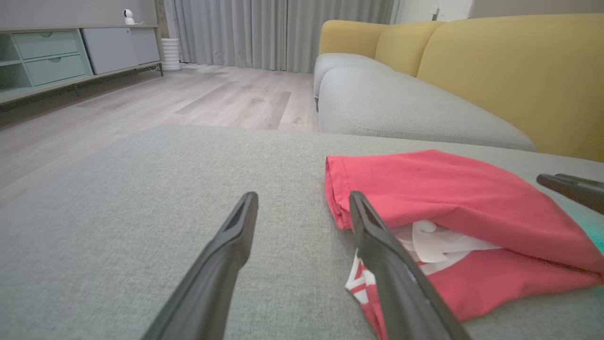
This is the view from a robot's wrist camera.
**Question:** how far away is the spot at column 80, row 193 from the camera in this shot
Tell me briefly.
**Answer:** The range from the camera to the spot at column 80, row 193 is 0.245 metres.

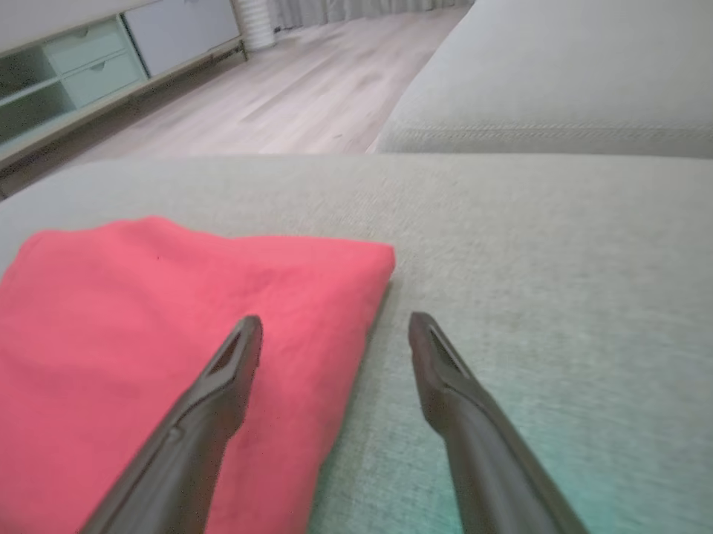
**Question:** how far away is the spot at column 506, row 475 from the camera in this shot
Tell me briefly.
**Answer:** The range from the camera to the spot at column 506, row 475 is 0.061 metres.

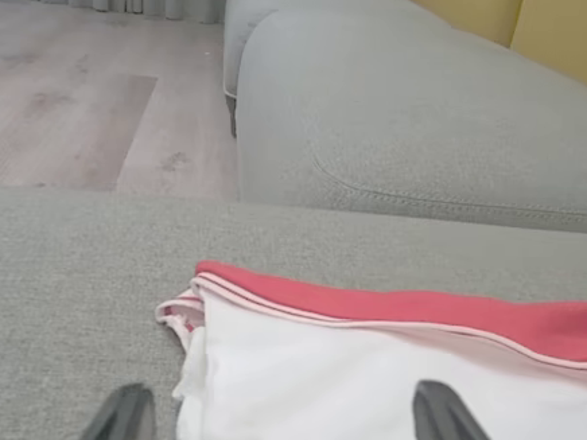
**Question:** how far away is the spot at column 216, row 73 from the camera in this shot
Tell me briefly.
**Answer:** The range from the camera to the spot at column 216, row 73 is 2.509 metres.

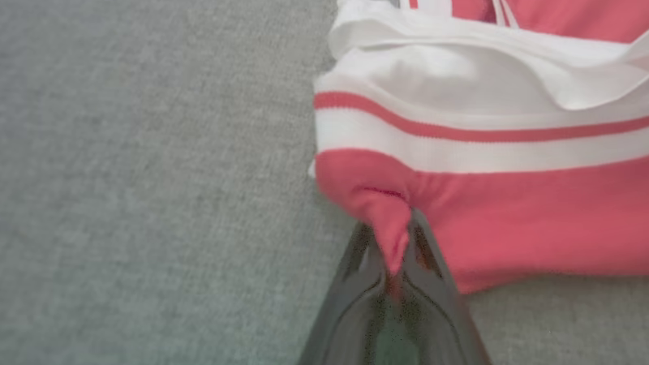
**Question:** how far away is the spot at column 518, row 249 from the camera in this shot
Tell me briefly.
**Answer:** The range from the camera to the spot at column 518, row 249 is 0.100 metres.

